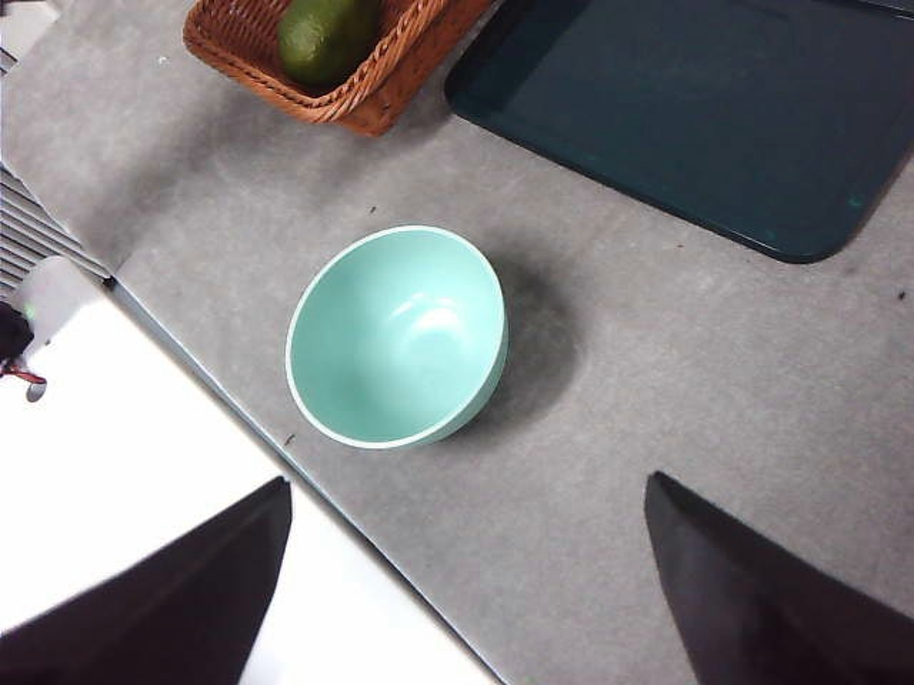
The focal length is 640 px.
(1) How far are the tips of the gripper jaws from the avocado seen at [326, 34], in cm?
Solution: 40.8
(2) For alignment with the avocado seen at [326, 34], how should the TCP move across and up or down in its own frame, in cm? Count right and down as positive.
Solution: -9.7, -10.7
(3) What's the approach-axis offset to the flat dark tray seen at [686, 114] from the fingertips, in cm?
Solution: 28.6
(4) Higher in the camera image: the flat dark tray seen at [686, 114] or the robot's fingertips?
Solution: the flat dark tray seen at [686, 114]
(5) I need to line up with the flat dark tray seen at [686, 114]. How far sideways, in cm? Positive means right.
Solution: +12.4
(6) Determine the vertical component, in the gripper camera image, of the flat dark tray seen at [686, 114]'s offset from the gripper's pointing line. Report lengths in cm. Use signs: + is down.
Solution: -5.9
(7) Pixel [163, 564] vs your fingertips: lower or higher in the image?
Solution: lower
